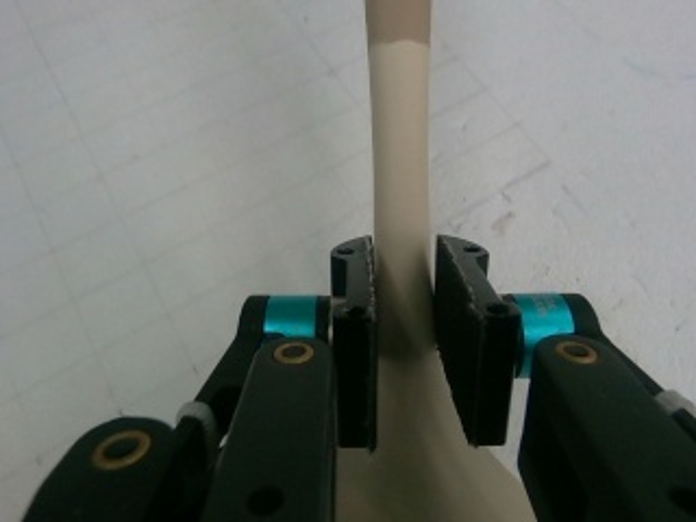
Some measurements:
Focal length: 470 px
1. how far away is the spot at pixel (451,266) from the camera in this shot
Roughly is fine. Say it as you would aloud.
nine centimetres
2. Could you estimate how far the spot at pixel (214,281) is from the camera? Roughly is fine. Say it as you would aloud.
fifteen centimetres
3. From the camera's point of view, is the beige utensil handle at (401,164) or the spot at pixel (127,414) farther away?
the spot at pixel (127,414)
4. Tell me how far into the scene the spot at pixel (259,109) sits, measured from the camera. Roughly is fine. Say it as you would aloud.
eighteen centimetres
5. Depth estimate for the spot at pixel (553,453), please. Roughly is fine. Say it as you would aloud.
six centimetres
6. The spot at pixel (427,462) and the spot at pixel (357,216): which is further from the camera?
the spot at pixel (357,216)
